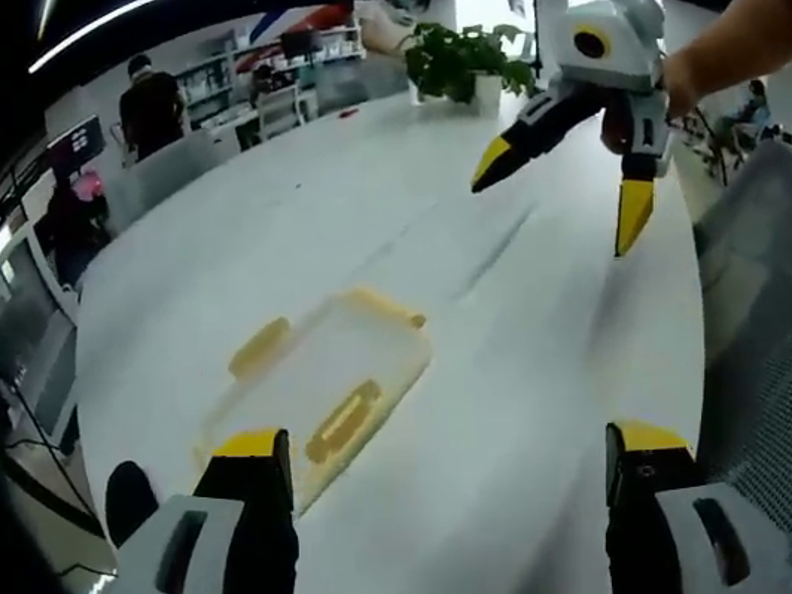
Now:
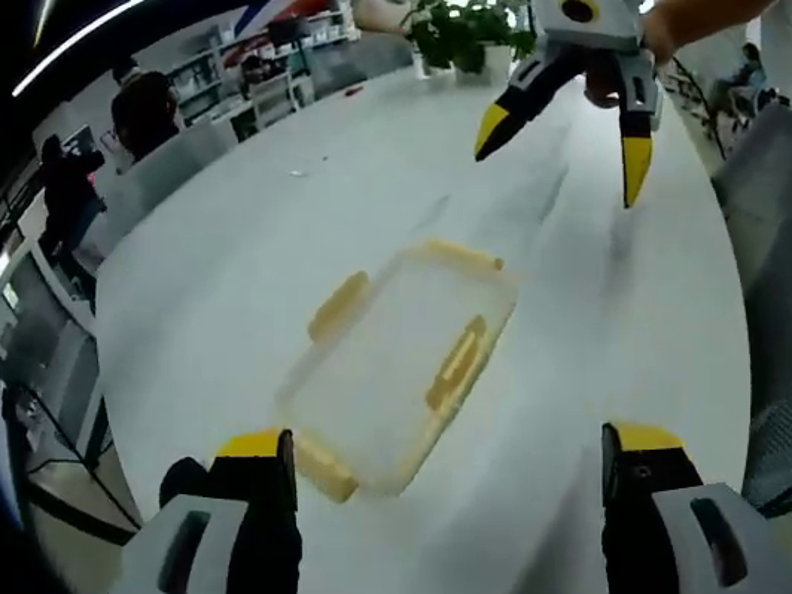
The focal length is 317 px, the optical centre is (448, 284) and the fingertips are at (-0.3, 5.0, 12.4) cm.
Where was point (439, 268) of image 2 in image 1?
[364, 317]
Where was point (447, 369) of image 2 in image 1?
[326, 430]
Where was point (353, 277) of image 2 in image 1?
[273, 323]
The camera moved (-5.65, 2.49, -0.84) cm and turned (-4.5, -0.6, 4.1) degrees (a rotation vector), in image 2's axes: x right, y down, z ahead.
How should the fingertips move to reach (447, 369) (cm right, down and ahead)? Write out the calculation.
Same point in image 1: (326, 430)
Lens distortion: too large to triangulate
Depth: about 15.8 cm
Right of the camera: about -0.1 cm
Down from the camera: about 4.4 cm
Offset = (right, down, depth) - fingertips = (-0.1, 4.4, 15.8) - (-0.3, 5.0, 12.4) = (0.2, -0.6, 3.4) cm
Between the fingers? no
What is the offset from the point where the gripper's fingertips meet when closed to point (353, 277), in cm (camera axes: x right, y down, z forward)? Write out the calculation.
Same point in image 1: (273, 323)
Lens distortion: too large to triangulate
Depth: about 21.3 cm
Right of the camera: about -6.6 cm
Down from the camera: about -0.5 cm
Offset = (right, down, depth) - fingertips = (-6.6, -0.5, 21.3) - (-0.3, 5.0, 12.4) = (-6.3, -5.5, 8.9) cm
Between the fingers? no
